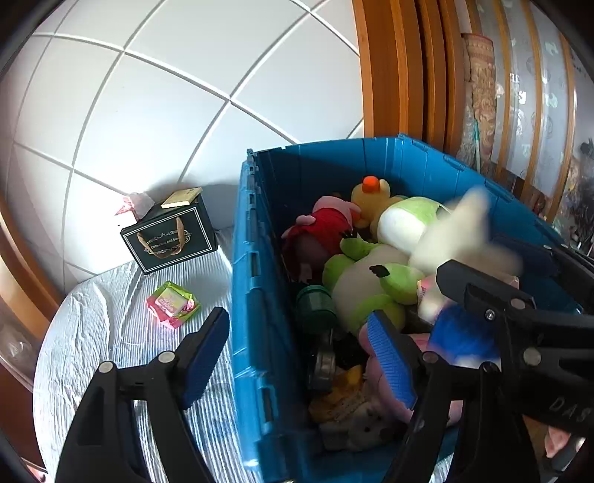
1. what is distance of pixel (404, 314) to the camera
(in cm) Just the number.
20.2
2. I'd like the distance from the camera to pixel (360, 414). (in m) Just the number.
0.156
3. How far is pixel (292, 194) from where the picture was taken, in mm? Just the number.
515
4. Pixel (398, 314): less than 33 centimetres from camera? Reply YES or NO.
YES.
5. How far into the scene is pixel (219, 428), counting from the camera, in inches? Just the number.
12.0
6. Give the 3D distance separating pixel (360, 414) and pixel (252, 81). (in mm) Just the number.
769
